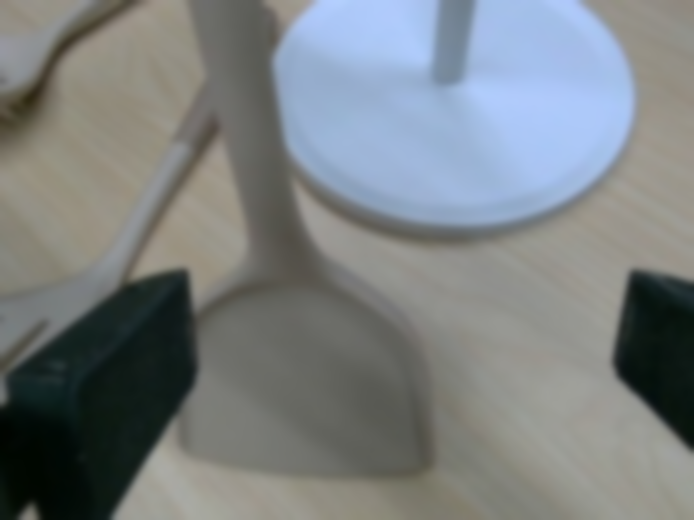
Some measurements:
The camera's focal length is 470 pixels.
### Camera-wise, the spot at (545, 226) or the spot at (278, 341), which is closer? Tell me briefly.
The closer one is the spot at (278, 341).

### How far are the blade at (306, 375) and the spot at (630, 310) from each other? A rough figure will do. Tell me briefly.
I get 12 centimetres.

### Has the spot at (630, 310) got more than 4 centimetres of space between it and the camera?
Yes

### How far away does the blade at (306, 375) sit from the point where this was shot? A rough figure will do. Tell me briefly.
Somewhere near 18 centimetres.

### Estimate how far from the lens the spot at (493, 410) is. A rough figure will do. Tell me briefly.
It's about 20 centimetres away.

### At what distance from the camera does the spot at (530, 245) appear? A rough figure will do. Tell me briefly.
23 centimetres.

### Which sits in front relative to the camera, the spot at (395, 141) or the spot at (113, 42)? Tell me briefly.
The spot at (395, 141), I think.

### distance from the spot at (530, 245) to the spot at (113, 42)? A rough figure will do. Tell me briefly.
Just about 30 centimetres.

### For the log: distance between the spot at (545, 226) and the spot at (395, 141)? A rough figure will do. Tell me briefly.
I get 9 centimetres.

